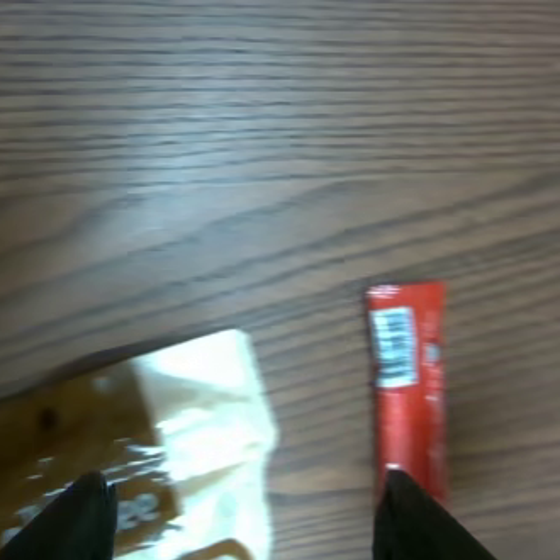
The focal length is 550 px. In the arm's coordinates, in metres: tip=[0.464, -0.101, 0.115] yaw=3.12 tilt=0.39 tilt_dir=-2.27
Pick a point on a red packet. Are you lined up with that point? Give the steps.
Red packet: at (403, 304)
Where the gripper would land: (158, 348)
Gap right in the image ≈ 0.101 m
Gap up in the image ≈ 0.015 m
Image right, in the arm's axes = (cos(yaw), sin(yaw)) = (cos(3.12), sin(3.12)) = (-1.000, 0.022)
Image up, in the arm's axes = (-sin(yaw), cos(yaw)) = (-0.022, -1.000)
Move = gap right · image right + gap up · image up = 0.101 · (-1.000, 0.022) + 0.015 · (-0.022, -1.000) = (-0.101, -0.013) m
Goal = tip + move = (0.464, -0.101) + (-0.101, -0.013) = (0.363, -0.114) m
Distance to move = √((-0.101)² + (-0.013)²) = 0.102 m
Lined up (within 0.02 m)? 0.102 ≥ 0.02, so no
